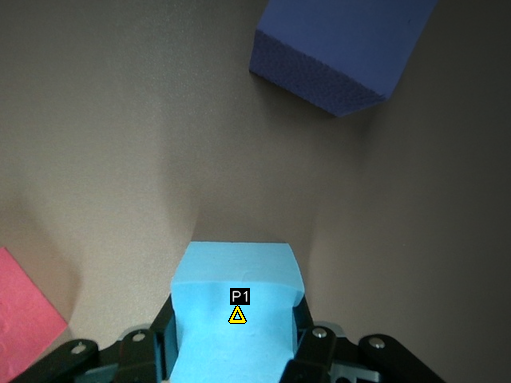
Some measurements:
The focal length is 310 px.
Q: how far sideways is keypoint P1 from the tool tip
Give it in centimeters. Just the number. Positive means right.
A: 0.2
